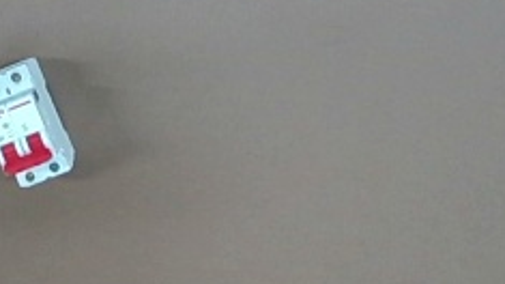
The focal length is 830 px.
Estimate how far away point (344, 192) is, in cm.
58.4
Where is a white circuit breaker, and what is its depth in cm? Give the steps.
Pixel: (31, 138)
Edge pixels: (1, 70), (46, 180)
Span in pixels = sqrt((46 - 1)^2 + (180 - 70)^2) = 119 px
Actual span: about 7.6 cm
Distance = focal length * actual span / span in pixels = 830 * 7.6 / 119 = 53.0 cm
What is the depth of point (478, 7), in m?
0.566
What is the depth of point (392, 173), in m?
0.581
